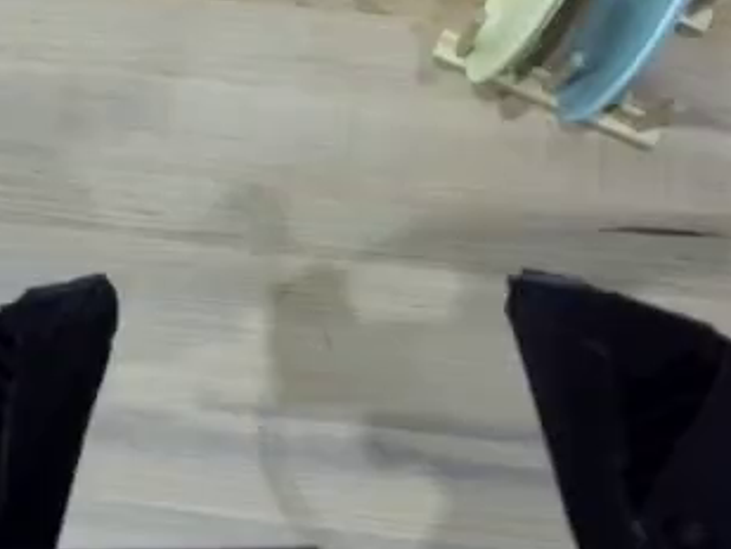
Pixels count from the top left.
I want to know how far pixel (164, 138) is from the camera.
Looking through the camera, pixel (164, 138) is about 470 mm away.
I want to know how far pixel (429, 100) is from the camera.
Looking through the camera, pixel (429, 100) is about 475 mm away.
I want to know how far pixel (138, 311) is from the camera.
Looking through the camera, pixel (138, 311) is about 470 mm away.
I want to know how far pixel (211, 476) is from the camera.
Looking through the camera, pixel (211, 476) is about 472 mm away.
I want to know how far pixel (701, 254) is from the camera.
Looking through the camera, pixel (701, 254) is about 480 mm away.
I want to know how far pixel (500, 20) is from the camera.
Looking through the camera, pixel (500, 20) is about 437 mm away.
